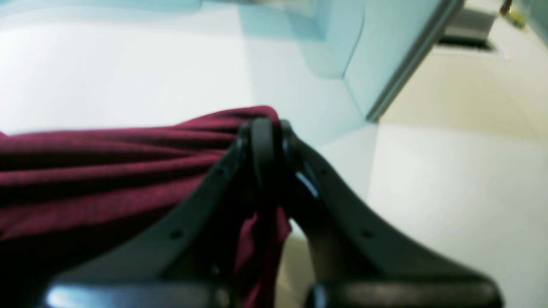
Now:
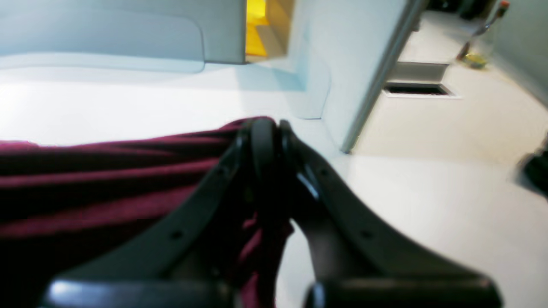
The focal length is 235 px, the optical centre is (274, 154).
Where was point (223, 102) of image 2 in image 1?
[224, 50]
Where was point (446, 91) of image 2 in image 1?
[492, 48]
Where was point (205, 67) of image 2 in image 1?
[206, 5]
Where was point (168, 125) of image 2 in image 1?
[156, 76]
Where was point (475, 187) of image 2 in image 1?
[522, 168]
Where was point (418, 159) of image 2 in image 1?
[456, 132]
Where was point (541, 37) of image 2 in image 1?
out of view
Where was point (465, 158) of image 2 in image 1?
[511, 133]
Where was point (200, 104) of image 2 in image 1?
[196, 52]
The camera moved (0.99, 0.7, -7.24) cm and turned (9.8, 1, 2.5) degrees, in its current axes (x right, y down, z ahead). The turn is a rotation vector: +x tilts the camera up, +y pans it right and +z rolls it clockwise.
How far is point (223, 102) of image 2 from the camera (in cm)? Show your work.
In image 1: (224, 50)
Lens distortion: small
Without the rotation = (224, 50) rotated by (-9.8, -1, -2.5) degrees = (219, 97)
Parallax in y = 97 - 102 = -5 px, too small to triangulate
Estimated depth ≈ 51.9 cm
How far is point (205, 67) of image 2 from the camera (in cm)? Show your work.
In image 1: (206, 5)
Lens distortion: small
Without the rotation = (206, 5) rotated by (-9.8, -1, -2.5) degrees = (202, 59)
Parallax in y = 59 - 67 = -8 px, too small to triangulate
Estimated depth ≈ 62.0 cm
